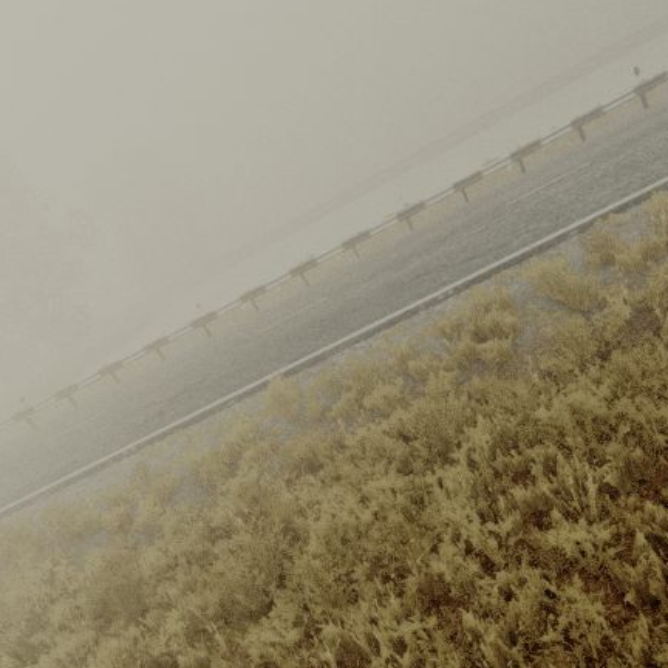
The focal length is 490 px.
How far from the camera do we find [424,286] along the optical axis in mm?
10407

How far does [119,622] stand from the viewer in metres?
5.48

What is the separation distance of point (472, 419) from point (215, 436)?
5.27 meters

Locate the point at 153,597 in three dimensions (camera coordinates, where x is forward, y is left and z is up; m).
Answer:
(5.75, 2.13, -3.10)

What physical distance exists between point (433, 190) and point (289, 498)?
25234 mm

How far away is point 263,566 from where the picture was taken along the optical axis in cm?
510

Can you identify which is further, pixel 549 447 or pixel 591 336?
pixel 591 336

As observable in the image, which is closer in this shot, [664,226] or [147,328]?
[664,226]

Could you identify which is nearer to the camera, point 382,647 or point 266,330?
point 382,647

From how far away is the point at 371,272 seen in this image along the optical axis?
44.2 feet

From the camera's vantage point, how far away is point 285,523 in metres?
5.50

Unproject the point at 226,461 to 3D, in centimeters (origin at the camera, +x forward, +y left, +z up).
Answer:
(725, 160, -188)

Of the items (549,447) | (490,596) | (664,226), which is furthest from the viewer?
(664,226)

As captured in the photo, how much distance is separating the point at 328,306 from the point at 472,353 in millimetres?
5984

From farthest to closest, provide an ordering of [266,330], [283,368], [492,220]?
[266,330], [492,220], [283,368]

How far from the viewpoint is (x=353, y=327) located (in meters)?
10.4

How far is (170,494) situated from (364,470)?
4.07 metres

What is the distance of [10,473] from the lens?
1338cm

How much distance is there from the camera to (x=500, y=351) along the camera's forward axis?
6.60m

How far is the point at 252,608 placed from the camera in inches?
186
